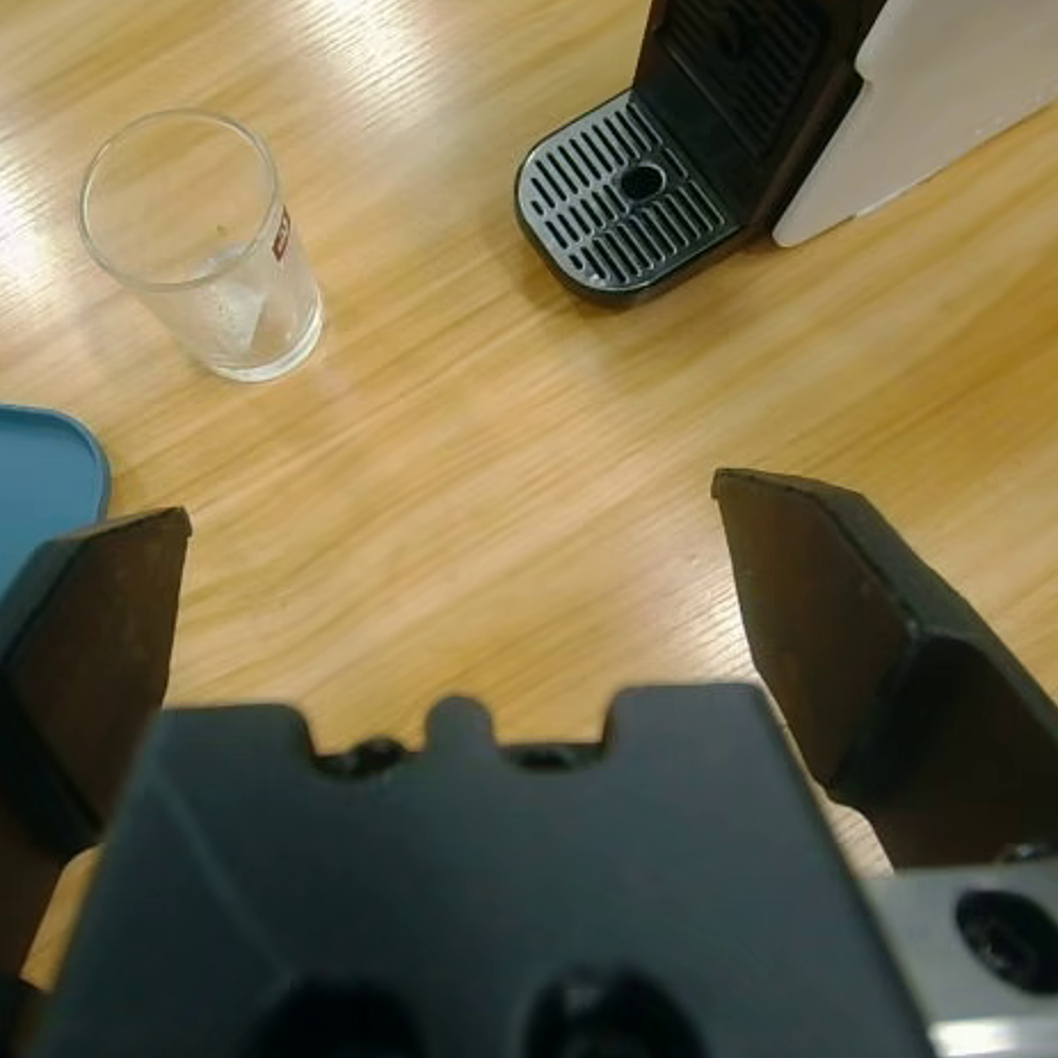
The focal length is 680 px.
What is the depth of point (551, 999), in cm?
4.0
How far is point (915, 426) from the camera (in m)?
0.296
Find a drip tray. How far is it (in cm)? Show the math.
Position in the image: (615, 206)
Opposite edges: (557, 132), (673, 279)
Size in the image = √((673 - 557)² + (279 - 132)²) = 187 px
True size ≈ 8.5 cm
Distance = focal length × true size / size in the image = 680 × 8.5 / 187 = 30.9 cm
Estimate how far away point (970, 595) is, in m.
0.282
